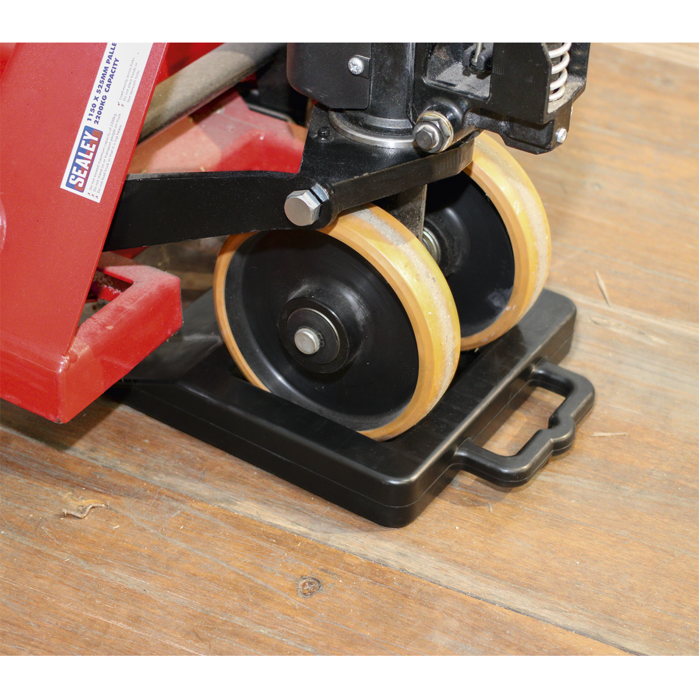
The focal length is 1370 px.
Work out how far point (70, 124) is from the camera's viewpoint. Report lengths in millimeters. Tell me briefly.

Maybe 989 mm.

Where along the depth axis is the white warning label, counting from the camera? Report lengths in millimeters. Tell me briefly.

Estimated at 980 mm.

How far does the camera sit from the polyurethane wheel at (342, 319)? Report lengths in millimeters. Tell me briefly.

Estimated at 1058 mm.

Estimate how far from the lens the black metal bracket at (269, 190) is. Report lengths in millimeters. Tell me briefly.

About 979 mm.

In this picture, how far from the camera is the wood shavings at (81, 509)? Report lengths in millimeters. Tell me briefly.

1074 mm from the camera.

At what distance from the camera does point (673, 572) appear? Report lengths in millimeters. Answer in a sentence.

It's about 1052 mm away.

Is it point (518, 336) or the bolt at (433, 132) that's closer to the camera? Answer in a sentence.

Pretty sure it's the bolt at (433, 132).

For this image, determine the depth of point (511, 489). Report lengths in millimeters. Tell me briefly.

Roughly 1117 mm.

